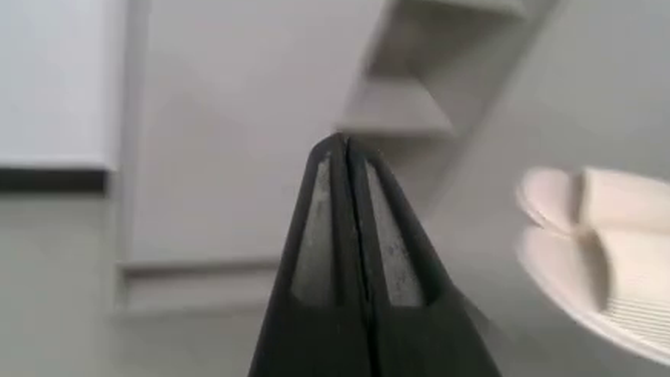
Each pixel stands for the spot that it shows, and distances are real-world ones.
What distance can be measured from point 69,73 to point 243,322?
44.1 cm

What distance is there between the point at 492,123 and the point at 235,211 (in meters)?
0.34

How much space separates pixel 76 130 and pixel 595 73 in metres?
0.70

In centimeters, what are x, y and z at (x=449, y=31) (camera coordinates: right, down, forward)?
(16.4, -22.9, 72.9)

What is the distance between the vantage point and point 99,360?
2.174 feet

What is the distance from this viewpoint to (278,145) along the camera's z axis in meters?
0.55

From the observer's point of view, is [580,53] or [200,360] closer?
[580,53]

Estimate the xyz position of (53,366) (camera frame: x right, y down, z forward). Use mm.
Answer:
(-373, 236, 638)

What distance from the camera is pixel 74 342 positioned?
66.4cm

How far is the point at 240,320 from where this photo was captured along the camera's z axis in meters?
0.77

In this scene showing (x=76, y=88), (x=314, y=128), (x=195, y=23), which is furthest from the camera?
(x=76, y=88)

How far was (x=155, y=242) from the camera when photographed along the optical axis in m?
0.60

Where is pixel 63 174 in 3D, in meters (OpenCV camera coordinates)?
(-0.432, -0.022, 0.763)

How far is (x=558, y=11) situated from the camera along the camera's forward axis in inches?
21.91

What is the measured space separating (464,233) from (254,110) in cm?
39.7

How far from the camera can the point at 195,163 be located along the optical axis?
52.8 centimetres

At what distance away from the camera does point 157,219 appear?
571 millimetres

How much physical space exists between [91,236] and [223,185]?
0.33m

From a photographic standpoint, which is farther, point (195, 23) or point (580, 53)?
point (580, 53)

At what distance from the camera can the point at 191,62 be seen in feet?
1.42

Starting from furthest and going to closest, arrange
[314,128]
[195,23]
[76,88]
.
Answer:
1. [76,88]
2. [314,128]
3. [195,23]

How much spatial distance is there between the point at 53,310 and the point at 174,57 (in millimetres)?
461
